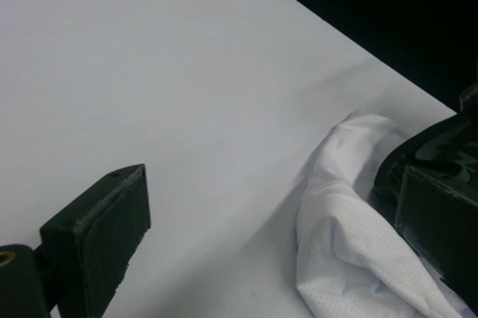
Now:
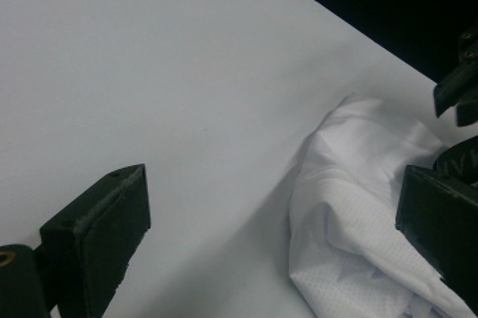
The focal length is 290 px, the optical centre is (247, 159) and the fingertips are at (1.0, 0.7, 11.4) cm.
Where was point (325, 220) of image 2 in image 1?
[332, 233]
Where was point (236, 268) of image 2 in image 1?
[244, 277]
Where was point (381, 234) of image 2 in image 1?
[384, 248]
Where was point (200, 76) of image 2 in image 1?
[209, 90]
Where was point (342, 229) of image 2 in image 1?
[349, 242]
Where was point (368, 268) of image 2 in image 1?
[372, 282]
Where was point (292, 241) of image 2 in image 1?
[299, 253]
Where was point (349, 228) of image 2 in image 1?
[355, 241]
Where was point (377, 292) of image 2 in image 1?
[380, 305]
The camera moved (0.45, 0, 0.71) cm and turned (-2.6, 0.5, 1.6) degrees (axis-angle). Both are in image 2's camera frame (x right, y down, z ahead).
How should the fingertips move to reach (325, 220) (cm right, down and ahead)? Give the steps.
Match in image 1: (332, 233)
Lens distortion: small
Without the rotation = (332, 233) rotated by (2.6, -0.5, -1.6) degrees = (330, 217)
Shift in x = 330 - 325 = 5 px, too small to triangulate
Depth ≈ 14.5 cm
Right of the camera = (x - centre x) · depth / focal length = (325 - 247) · 14.5 / 290 = 3.9 cm
Down from the camera = (y - centre y) · depth / focal length = (220 - 159) · 14.5 / 290 = 3.0 cm
Offset = (right, down, depth) - fingertips = (3.9, 3.0, 14.5) - (1.0, 0.7, 11.4) = (2.9, 2.3, 3.1) cm
If I closed now, would that point be between the fingertips? no
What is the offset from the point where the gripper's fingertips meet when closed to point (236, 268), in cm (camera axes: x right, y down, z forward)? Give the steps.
Match in image 1: (244, 277)
Lens distortion: small
Without the rotation = (244, 277) rotated by (2.6, -0.5, -1.6) degrees = (245, 262)
Shift in x = 245 - 236 = 9 px, too small to triangulate
Depth ≈ 14.2 cm
Right of the camera = (x - centre x) · depth / focal length = (236 - 247) · 14.2 / 290 = -0.5 cm
Down from the camera = (y - centre y) · depth / focal length = (268 - 159) · 14.2 / 290 = 5.3 cm
Offset = (right, down, depth) - fingertips = (-0.5, 5.3, 14.2) - (1.0, 0.7, 11.4) = (-1.5, 4.6, 2.8) cm
If I closed now, would that point be between the fingertips? no
